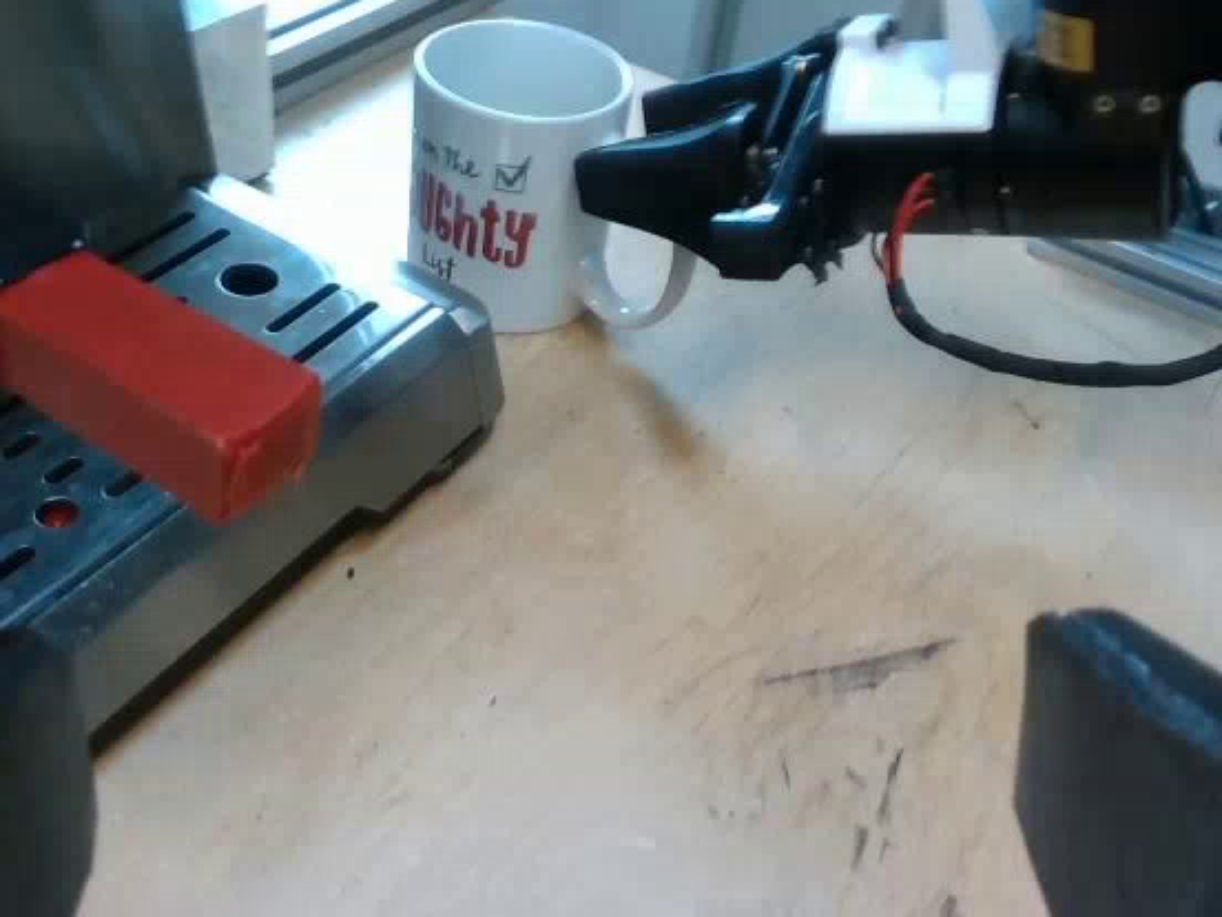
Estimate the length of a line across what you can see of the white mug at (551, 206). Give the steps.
Physical size ~ 11.8 cm
Edge pixels: (551, 25), (551, 328)
Size in pixels = 328 - 25 = 303 px
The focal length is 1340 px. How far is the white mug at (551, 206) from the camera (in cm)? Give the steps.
Distance from the camera = focal length * physical size / size in pixels = 1340 * 11.8 / 303 = 52.2 cm
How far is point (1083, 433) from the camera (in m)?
0.517
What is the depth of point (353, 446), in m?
0.401
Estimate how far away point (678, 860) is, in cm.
35.7
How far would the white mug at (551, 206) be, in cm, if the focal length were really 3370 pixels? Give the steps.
Distance from the camera = focal length * physical size / size in pixels = 3370 * 11.8 / 303 = 131.2 cm
